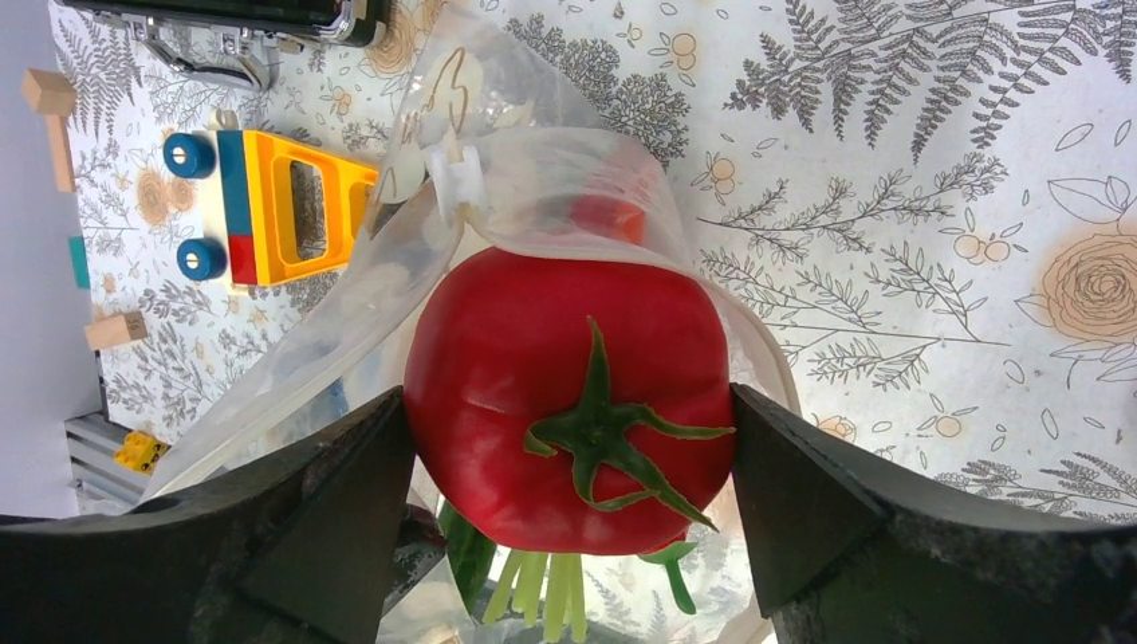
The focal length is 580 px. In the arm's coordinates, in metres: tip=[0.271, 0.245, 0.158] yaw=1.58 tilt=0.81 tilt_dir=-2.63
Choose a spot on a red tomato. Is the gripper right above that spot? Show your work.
Red tomato: pixel (499, 361)
Spot straight below the gripper: (570, 399)
Error right in the image ~ 0.002 m
Error up in the image ~ 0.018 m
Image right, in the arm's axes = (cos(yaw), sin(yaw)) = (cos(1.58), sin(1.58)) = (-0.009, 1.000)
Image up, in the arm's axes = (-sin(yaw), cos(yaw)) = (-1.000, -0.009)
Move = error right * image right + error up * image up = 0.002 * (-0.009, 1.000) + 0.018 * (-1.000, -0.009) = (-0.018, 0.002) m
Goal = tip + move = (0.271, 0.245) + (-0.018, 0.002) = (0.253, 0.247) m
Distance to move = sqrt((-0.018)**2 + 0.002**2) = 0.018 m
Lined up (within 0.02 m)? 0.018 < 0.02, so yes
